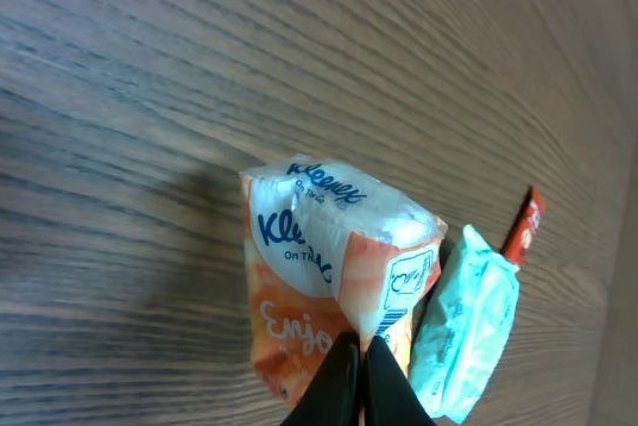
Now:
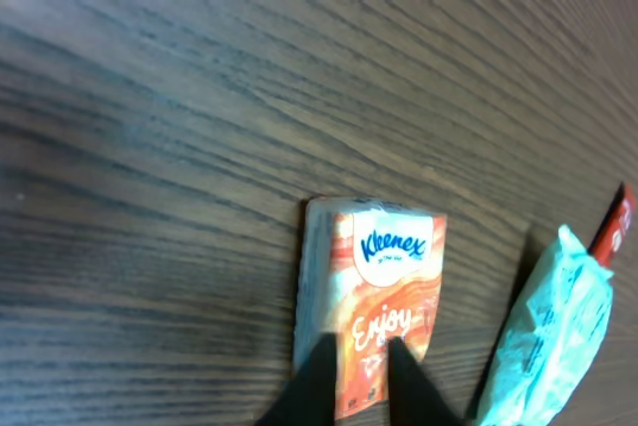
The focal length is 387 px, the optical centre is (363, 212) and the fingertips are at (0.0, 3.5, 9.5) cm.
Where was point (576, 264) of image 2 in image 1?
[482, 260]
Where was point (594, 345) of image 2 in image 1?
[504, 334]
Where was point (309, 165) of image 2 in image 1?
[206, 172]
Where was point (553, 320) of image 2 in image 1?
[462, 312]
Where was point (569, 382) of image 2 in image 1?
[483, 370]
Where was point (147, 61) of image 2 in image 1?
[26, 73]
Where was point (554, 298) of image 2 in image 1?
[462, 291]
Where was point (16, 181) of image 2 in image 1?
out of view
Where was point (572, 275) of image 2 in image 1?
[478, 270]
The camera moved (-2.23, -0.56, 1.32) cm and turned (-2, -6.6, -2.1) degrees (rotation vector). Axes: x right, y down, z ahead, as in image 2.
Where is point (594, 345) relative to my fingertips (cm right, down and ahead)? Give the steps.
Same point in image 1: (504, 334)
Lens distortion: small
Corrected for the turn = (504, 334) rotated by (2, 6.6, 2.1) degrees = (550, 331)
Shift in x = 550 - 594 = -44 px
Pixels from centre = 550 - 363 = 187 px
Depth = (focal length × move right - pixels from centre × move ahead) / shift = (387 × (-2.23) - 187 × 1.32) / (-44) = (-863.01 - 246.84) / (-44) = -1109.85 / (-44) = 25.2 cm
Right of the camera ≈ 15.2 cm
Down from the camera ≈ 8.7 cm
Offset = (right, down, depth) - fingertips = (15.2, 8.7, 25.2) - (0.0, 3.5, 9.5) = (15.2, 5.2, 15.7) cm
Is that point where the fingertips would close? no
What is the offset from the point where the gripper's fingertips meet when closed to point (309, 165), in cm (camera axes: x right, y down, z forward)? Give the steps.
Same point in image 1: (206, 172)
Lens distortion: small
Corrected for the turn = (206, 172) rotated by (2, 6.6, 2.1) degrees = (257, 155)
Shift in x = 257 - 309 = -52 px
Pixels from centre = 257 - 363 = -106 px
Depth = (focal length × move right - pixels from centre × move ahead) / shift = (387 × (-2.23) - (-106) × 1.32) / (-52) = (-863.01 - (-139.92)) / (-52) = -723.09 / (-52) = 13.9 cm
Right of the camera = (x - centre x) × depth / focal length = (309 - 363) × 13.9 / 387 = -1.9 cm
Down from the camera = (y - centre y) × depth / focal length = (165 - 212) × 13.9 / 387 = -1.7 cm
Offset = (right, down, depth) - fingertips = (-1.9, -1.7, 13.9) - (0.0, 3.5, 9.5) = (-1.9, -5.2, 4.4) cm
Is that point where the fingertips would close? no
